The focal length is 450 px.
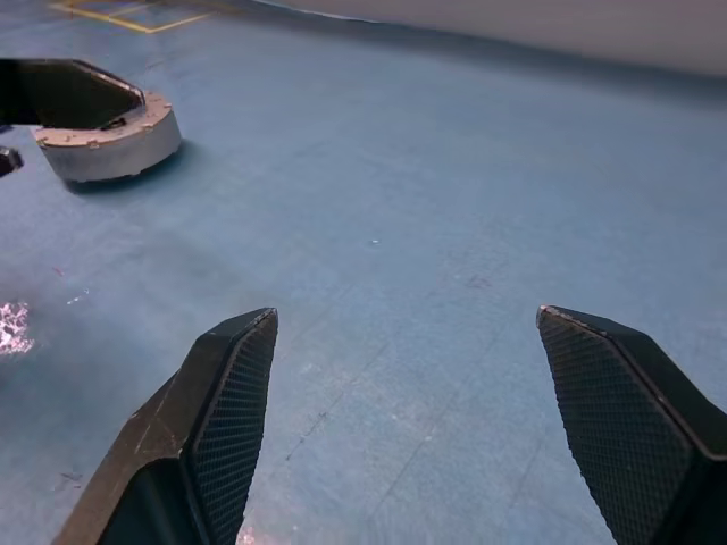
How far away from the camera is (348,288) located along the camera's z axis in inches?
9.67

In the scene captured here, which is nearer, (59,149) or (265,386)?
(265,386)

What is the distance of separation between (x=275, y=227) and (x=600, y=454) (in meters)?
0.243

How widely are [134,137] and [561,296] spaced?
30.4cm

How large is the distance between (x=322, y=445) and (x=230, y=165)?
0.840 feet

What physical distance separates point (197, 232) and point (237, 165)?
0.300 feet

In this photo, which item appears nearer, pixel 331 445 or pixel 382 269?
pixel 331 445

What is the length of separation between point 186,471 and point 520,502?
0.134 m

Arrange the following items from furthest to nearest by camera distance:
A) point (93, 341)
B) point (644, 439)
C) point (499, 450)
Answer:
point (93, 341) > point (499, 450) > point (644, 439)

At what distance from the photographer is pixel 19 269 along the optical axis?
0.261 m

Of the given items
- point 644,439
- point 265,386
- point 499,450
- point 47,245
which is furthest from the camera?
point 47,245

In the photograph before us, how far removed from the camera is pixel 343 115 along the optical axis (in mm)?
424

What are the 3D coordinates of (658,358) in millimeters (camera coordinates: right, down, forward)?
(49, 14, 73)

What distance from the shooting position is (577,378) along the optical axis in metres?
0.087

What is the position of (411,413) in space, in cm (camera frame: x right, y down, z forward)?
(2.2, 5.8, 18.4)

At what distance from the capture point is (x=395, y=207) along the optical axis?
306mm

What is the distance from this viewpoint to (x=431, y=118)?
40.8 cm

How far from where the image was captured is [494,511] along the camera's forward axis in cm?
15.3

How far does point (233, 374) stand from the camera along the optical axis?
76 mm

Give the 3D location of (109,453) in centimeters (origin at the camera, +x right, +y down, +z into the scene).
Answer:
(-3.4, 2.5, 6.2)

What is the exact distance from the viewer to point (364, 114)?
1.389 ft

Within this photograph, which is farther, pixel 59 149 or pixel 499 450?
pixel 59 149

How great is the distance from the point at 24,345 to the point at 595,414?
0.250m
